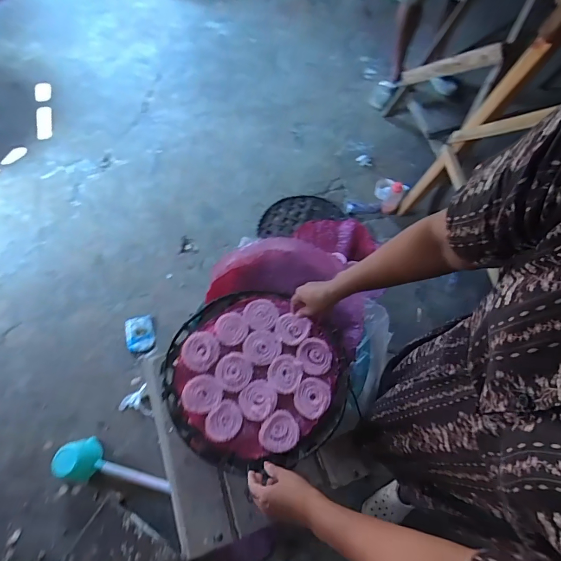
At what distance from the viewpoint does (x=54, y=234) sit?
1556 millimetres

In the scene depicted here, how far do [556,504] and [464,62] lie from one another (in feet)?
4.266

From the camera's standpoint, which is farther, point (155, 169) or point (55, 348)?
point (155, 169)

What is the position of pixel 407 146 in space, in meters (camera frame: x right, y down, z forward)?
(0.632, -0.664, 1.760)

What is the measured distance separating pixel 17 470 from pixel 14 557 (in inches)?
10.30

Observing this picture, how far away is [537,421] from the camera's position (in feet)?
0.991

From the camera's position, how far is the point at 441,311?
1.409 metres

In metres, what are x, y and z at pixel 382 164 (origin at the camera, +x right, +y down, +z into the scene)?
(0.494, -0.556, 1.713)

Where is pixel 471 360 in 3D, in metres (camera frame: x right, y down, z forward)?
(0.227, 0.094, 0.415)

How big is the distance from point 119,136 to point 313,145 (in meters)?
0.941

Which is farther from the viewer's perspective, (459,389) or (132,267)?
(132,267)

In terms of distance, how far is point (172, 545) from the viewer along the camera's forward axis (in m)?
1.072

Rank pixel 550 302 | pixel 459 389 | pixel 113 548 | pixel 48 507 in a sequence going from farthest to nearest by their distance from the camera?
pixel 48 507
pixel 113 548
pixel 459 389
pixel 550 302

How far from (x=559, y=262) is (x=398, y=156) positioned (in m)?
1.646

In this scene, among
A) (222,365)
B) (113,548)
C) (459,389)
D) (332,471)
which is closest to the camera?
(459,389)

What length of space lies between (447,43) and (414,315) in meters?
1.140

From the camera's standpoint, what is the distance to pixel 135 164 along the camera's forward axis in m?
1.654

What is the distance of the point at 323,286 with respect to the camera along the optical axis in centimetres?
65.8

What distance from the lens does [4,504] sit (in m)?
1.215

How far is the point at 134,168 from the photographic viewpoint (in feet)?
5.344

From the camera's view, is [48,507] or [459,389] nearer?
[459,389]

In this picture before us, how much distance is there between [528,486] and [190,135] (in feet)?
5.919

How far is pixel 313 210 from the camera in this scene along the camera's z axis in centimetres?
160.0
